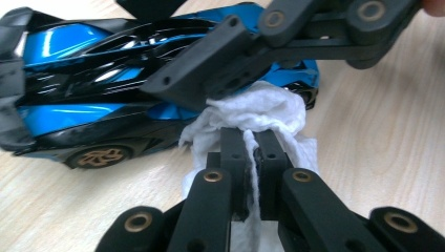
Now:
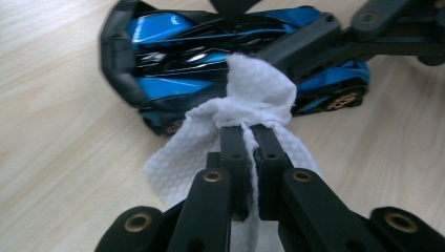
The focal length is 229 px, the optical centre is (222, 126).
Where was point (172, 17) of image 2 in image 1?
[81, 28]
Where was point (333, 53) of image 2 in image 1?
[245, 63]
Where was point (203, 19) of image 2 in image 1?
[119, 28]
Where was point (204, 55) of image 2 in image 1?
[114, 72]
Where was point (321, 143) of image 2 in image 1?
hidden
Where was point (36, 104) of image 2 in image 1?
out of view
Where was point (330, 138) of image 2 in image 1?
hidden
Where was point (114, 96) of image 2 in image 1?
hidden
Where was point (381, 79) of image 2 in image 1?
[335, 76]
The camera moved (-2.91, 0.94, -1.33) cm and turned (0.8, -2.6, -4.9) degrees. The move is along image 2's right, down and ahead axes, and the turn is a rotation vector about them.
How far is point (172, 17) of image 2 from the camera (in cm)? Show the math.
Same point in image 1: (81, 28)
Lens distortion: small
Corrected for the turn = (81, 28) rotated by (-0.8, 2.6, 4.9) degrees = (104, 23)
Disparity in x = 104 − 172 = -68 px
Pixels from centre = 104 − 222 = -118 px
Depth = (focal length × move right − pixels from centre × move ahead) ÷ disparity = (229 × (-2.91) − (-118) × (-1.33)) ÷ (-68) = (-666.39 − 156.94) ÷ (-68) = -823.33 ÷ (-68) = 12.1 cm
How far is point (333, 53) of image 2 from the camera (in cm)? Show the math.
Same point in image 1: (245, 63)
Lens distortion: small
Corrected for the turn = (245, 63) rotated by (-0.8, 2.6, 4.9) degrees = (261, 69)
Disparity in x = 261 − 333 = -72 px
Pixels from centre = 261 − 222 = 39 px
Depth = (focal length × move right − pixels from centre × move ahead) ÷ disparity = (229 × (-2.91) − 39 × (-1.33)) ÷ (-72) = (-666.39 − (-51.87)) ÷ (-72) = -614.52 ÷ (-72) = 8.5 cm
